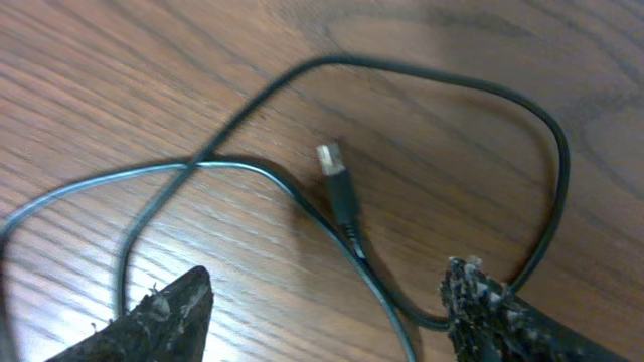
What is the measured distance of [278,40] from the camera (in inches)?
5.95

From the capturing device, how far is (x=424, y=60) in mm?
156

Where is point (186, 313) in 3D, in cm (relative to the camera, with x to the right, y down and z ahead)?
(-3.4, 3.4, 8.3)

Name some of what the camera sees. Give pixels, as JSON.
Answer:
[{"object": "black cable", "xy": [191, 164]}]

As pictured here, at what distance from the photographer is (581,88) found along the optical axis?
0.528 ft

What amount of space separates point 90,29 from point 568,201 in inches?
9.38

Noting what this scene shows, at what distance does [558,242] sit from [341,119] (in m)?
0.121

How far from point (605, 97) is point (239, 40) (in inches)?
7.14

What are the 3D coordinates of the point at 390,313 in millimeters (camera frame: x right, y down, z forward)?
(33, 61, 149)

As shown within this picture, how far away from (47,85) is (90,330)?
0.109 m

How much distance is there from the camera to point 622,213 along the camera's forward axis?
16.0 centimetres

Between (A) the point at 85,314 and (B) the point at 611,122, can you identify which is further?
(B) the point at 611,122

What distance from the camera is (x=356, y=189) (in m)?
0.151

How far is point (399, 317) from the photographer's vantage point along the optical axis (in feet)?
0.492

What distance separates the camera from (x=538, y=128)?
0.158 meters

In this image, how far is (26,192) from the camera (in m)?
0.141
